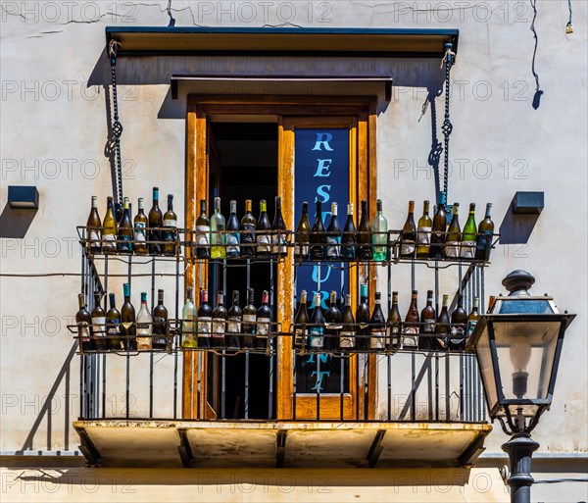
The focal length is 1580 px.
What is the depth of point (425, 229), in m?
10.27
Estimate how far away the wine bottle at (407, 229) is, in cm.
1015.6
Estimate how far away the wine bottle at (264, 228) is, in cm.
1012.5
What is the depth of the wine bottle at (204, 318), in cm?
1002.3
